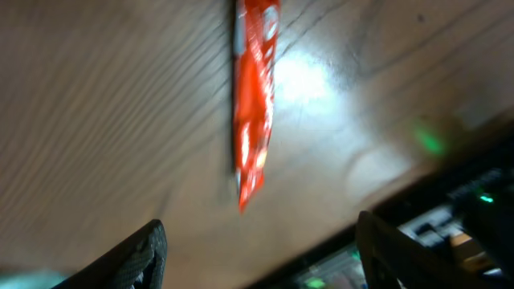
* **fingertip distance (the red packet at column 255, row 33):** 96 mm
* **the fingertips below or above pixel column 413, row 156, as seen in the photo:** below
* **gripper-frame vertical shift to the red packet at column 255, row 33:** up 67 mm
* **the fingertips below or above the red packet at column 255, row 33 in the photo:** below
